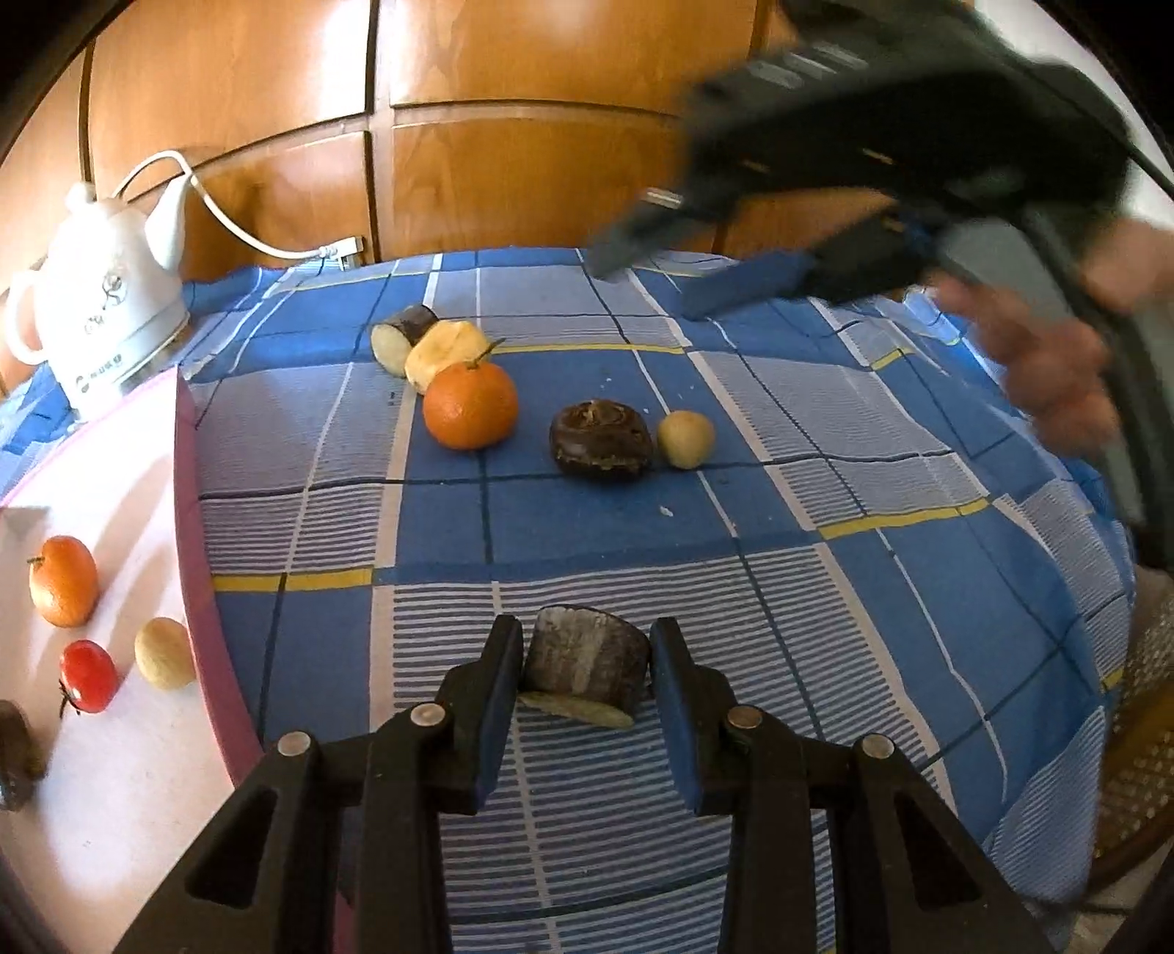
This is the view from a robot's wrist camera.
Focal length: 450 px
How far should the jaws open to grab the orange fruit seen at x=470, y=398? Use cm. A rough figure will do. Digits only.
4
Tell me if the dark wrinkled fruit seen at x=596, y=439 is wider than 2.8 cm. (yes/no)
Yes.
Which one is closer to the lens, the dark wrinkled fruit seen at x=596, y=439 or the dark-skinned cylindrical fruit slice seen at x=585, y=671, in this image?
dark-skinned cylindrical fruit slice
